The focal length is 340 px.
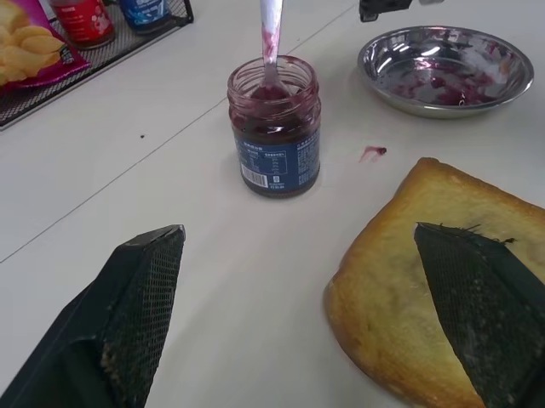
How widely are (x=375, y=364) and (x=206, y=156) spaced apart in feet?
0.645

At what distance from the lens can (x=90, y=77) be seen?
0.377 meters

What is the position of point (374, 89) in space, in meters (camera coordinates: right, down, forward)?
(0.089, -0.101, 0.285)

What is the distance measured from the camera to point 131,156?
0.287 meters

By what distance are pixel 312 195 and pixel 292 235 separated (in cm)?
3.7

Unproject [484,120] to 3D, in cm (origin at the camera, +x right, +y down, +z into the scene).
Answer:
(17.8, -7.3, 27.5)

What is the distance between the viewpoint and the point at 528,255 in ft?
0.575

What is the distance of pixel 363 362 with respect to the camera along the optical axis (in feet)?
0.510

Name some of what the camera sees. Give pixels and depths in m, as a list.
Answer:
- jar [276, 135]: 0.198 m
- steel dish [446, 68]: 0.321 m
- silver spoon [270, 37]: 0.188 m

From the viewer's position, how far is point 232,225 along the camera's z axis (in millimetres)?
230

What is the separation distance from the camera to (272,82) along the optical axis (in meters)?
0.202

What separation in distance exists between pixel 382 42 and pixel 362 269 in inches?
9.81

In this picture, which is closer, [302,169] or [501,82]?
[302,169]

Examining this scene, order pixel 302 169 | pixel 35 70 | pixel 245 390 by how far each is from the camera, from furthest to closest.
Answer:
pixel 35 70 → pixel 302 169 → pixel 245 390

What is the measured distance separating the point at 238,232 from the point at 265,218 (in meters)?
0.020

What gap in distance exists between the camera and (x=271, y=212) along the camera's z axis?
235mm

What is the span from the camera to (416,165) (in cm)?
22.4

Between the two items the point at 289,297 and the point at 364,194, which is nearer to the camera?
the point at 289,297
